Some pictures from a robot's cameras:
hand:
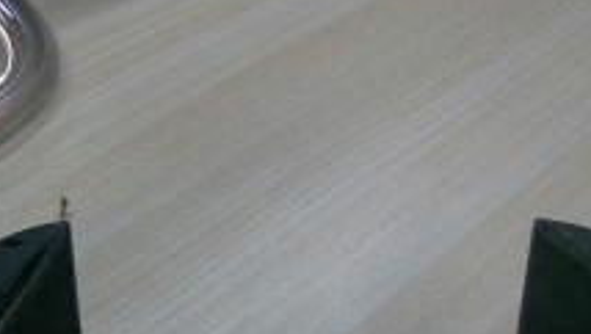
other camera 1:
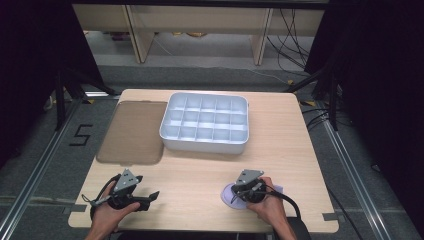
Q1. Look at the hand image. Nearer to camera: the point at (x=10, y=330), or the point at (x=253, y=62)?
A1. That's the point at (x=10, y=330).

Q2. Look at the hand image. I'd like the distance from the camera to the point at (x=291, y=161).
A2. Estimated at 16.7 cm.

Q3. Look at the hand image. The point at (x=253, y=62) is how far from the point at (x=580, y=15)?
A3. Approximately 11.4 cm.

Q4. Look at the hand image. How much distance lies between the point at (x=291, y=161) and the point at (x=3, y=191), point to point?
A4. Roughly 7.7 cm in a straight line.

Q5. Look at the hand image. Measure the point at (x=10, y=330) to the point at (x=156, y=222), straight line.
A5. ~8.4 cm

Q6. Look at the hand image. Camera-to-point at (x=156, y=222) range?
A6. It's 15.1 cm away.

